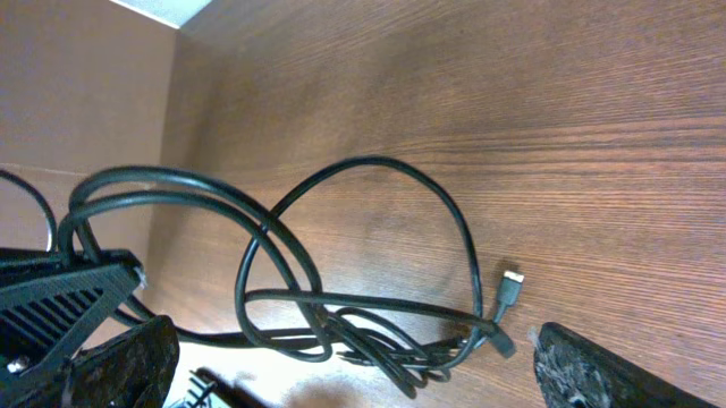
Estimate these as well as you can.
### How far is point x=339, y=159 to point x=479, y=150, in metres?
Approx. 0.183m

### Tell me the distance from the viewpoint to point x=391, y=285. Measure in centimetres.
Approx. 37.8cm

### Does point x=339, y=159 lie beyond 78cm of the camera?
Nope

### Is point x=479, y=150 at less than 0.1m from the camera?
Nope

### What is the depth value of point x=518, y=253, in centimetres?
Approx. 29.4cm

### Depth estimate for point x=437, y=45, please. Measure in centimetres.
Approx. 37.5cm

